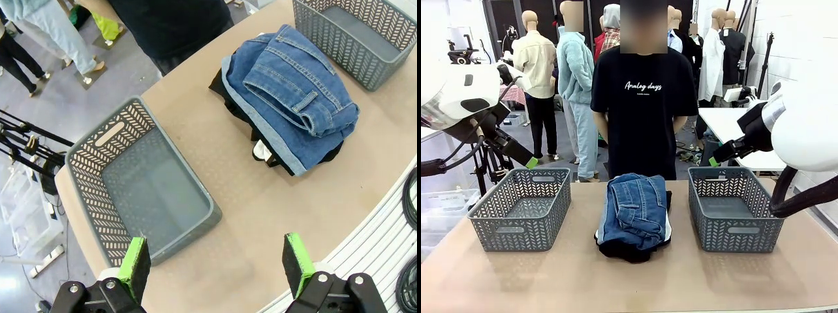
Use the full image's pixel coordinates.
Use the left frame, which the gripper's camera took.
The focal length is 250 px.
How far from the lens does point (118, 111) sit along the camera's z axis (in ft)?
1.652

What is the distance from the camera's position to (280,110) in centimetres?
41.9

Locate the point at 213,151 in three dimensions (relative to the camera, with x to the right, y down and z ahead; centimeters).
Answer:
(1.1, -1.1, 54.9)

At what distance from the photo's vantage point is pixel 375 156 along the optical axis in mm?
451

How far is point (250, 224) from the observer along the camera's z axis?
0.477 metres

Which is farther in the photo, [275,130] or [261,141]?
[261,141]

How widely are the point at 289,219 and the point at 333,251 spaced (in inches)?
4.46

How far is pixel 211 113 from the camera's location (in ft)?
1.912

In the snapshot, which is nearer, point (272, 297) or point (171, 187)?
point (272, 297)

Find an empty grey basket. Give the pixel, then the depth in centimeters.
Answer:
(138, 191), 55.9 centimeters

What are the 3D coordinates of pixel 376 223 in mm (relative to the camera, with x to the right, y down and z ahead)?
(432, 168, 523)

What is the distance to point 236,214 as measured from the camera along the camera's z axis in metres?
0.491

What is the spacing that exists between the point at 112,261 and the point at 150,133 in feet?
1.044

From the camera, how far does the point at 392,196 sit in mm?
531

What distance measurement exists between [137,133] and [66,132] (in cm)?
171.4

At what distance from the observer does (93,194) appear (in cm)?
50.0

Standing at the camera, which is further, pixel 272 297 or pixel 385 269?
pixel 385 269

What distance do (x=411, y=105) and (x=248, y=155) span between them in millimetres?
438
